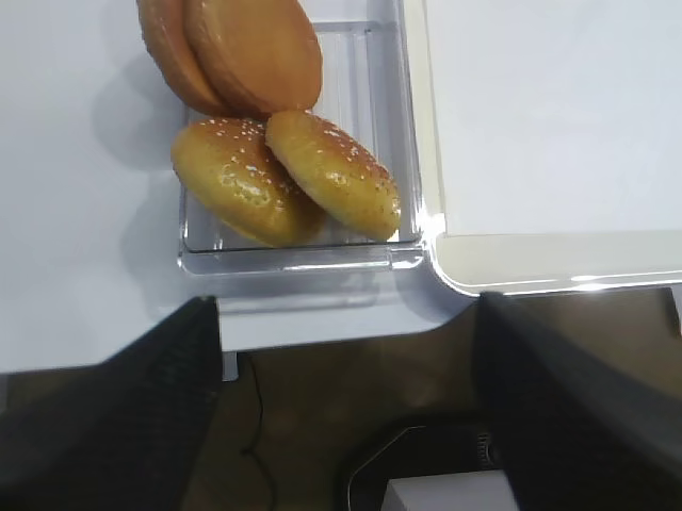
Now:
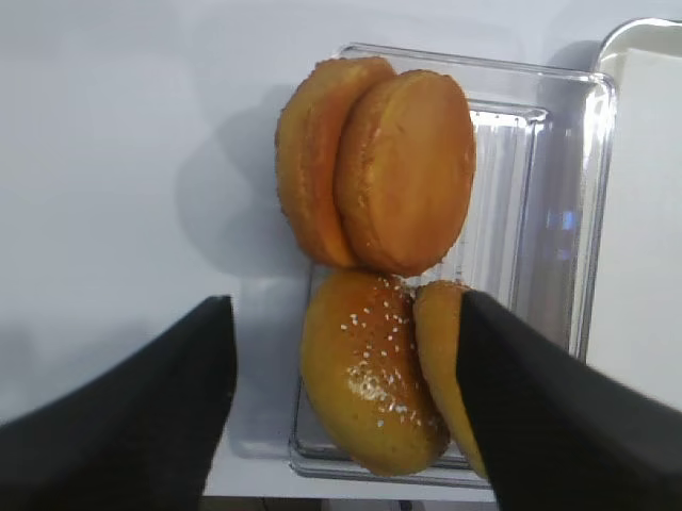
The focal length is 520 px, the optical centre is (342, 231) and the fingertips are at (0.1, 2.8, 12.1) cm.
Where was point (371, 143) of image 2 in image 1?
out of view
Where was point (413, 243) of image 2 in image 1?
[264, 83]
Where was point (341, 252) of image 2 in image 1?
[202, 86]
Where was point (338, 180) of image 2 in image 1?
[185, 19]
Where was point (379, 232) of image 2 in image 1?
[223, 56]
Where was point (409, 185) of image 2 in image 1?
[248, 32]
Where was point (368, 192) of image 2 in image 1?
[205, 19]
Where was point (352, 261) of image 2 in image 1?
[215, 99]
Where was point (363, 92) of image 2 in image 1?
out of view
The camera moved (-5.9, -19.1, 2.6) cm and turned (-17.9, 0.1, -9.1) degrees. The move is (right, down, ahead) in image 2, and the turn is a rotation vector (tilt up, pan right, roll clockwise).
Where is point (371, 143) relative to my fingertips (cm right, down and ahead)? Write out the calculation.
In image 1: out of view, so can't triangulate
Estimated depth ≈ 20.8 cm
Right of the camera = (x - centre x) × depth / focal length = (371 - 342) × 20.8 / 520 = 1.2 cm
Down from the camera = (y - centre y) × depth / focal length = (143 - 231) × 20.8 / 520 = -3.5 cm
Offset = (right, down, depth) - fingertips = (1.2, -3.5, 20.8) - (0.1, 2.8, 12.1) = (1.1, -6.3, 8.7) cm
Would the fingertips close on that exact spot? no
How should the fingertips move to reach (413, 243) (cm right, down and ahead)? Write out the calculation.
In image 1: (264, 83)
Lens distortion: small
Without the rotation = (264, 83) rotated by (17.9, -0.1, 9.1) degrees = (293, -130)
Parallax in y = -130 - 243 = -373 px
Pixels from centre = -130 - 231 = -361 px
Depth = (focal length × move down - pixels from centre × move ahead) / parallax = (520 × (-19.1) - (-361) × 2.6) / (-373) = (-9932 - (-938.6)) / (-373) = -8993.4 / (-373) = 24.1 cm
Right of the camera = (x - centre x) × depth / focal length = (413 - 342) × 24.1 / 520 = 3.3 cm
Down from the camera = (y - centre y) × depth / focal length = (243 - 231) × 24.1 / 520 = 0.6 cm
Offset = (right, down, depth) - fingertips = (3.3, 0.6, 24.1) - (0.1, 2.8, 12.1) = (3.2, -2.2, 12.0) cm
Would the fingertips close on that exact spot? no
